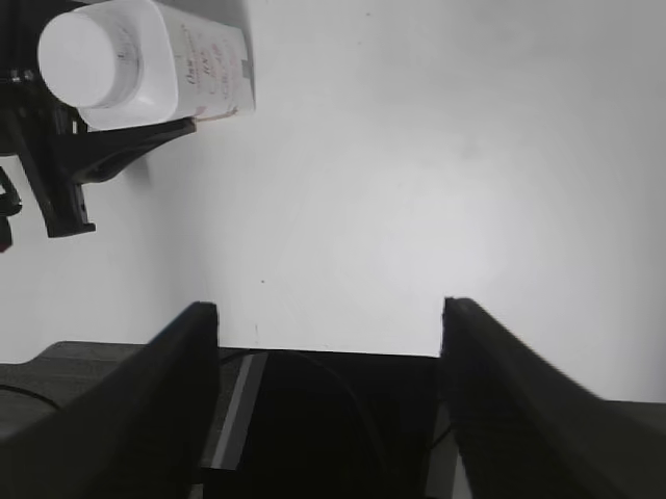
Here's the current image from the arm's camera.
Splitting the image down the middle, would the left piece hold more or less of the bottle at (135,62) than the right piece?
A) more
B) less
A
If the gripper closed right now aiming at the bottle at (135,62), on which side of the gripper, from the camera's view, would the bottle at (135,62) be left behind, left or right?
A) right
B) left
B
